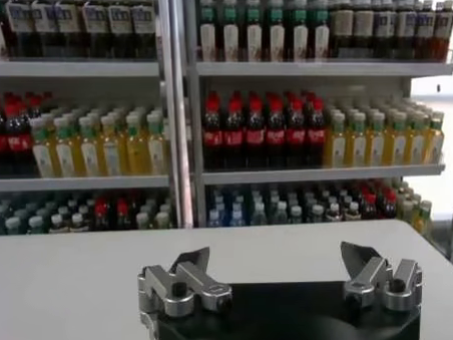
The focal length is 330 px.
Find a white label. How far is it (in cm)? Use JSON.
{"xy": [256, 28], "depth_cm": 105.0}
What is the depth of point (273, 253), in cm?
54.5
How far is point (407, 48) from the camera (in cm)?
112.9
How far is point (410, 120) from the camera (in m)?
1.177
